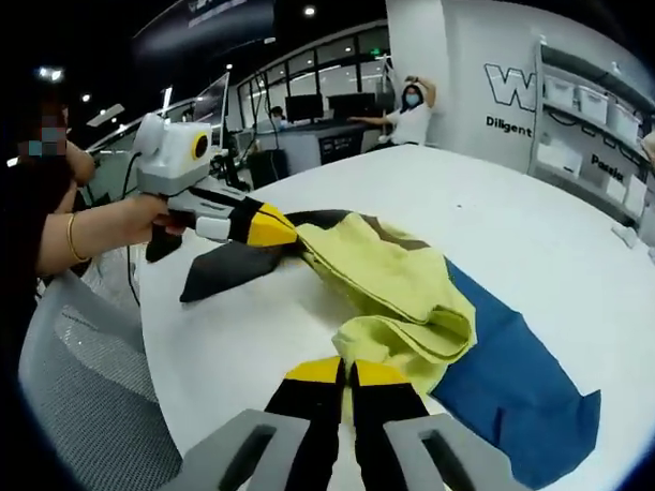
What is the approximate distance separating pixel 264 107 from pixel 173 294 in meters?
6.09

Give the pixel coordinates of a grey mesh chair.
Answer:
[79,382]

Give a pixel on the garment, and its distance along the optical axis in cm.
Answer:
(390, 280), 20.5 cm

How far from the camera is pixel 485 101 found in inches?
63.57

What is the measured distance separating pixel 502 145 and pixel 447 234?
7.865ft

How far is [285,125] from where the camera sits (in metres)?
2.48

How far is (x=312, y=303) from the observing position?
0.835ft

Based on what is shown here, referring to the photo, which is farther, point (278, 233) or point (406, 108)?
point (406, 108)

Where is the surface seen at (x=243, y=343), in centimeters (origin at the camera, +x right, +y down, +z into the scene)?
(-9.1, 10.4, 21.5)

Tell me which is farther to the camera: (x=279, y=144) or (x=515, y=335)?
(x=279, y=144)

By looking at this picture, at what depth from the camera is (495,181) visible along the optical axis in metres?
0.55

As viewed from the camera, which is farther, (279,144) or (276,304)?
(279,144)

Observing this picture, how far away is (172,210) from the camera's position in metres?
0.17

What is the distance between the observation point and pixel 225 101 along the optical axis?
1.599 ft

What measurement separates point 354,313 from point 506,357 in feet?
0.57

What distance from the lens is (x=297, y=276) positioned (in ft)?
0.97

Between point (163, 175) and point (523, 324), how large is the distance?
1.300 feet

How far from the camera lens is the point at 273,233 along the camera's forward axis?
20.8cm

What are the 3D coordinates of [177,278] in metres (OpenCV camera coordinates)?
(-0.260, 0.053, 0.325)
